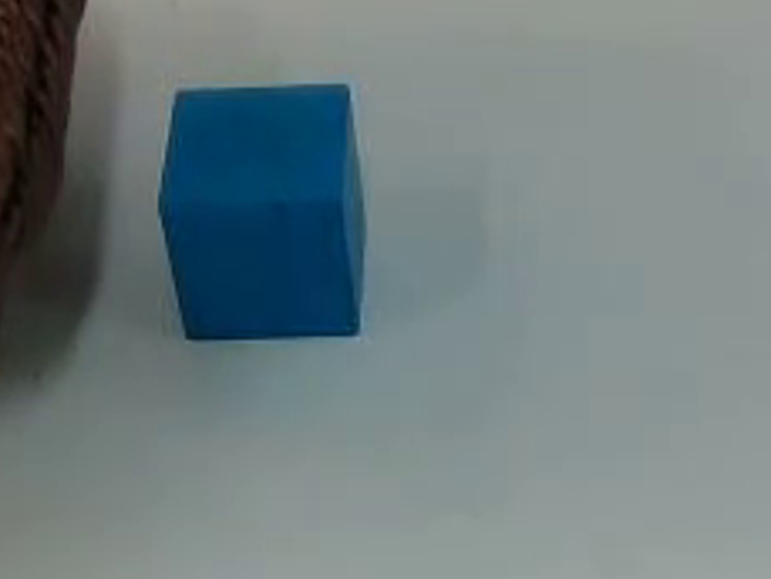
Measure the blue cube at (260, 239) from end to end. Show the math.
True span ≈ 6.7 cm
Opposite edges: (260, 89), (260, 338)
Apparent span = 338 - 89 = 249 px
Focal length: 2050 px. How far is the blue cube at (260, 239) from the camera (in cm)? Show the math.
Distance from the camera = focal length * true span / apparent span = 2050 * 6.7 / 249 = 55.2 cm
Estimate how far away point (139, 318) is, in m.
0.581
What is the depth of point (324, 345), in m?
0.569
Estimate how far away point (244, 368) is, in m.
0.565
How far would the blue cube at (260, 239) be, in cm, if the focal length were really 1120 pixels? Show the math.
Distance from the camera = focal length * true span / apparent span = 1120 * 6.7 / 249 = 30.1 cm
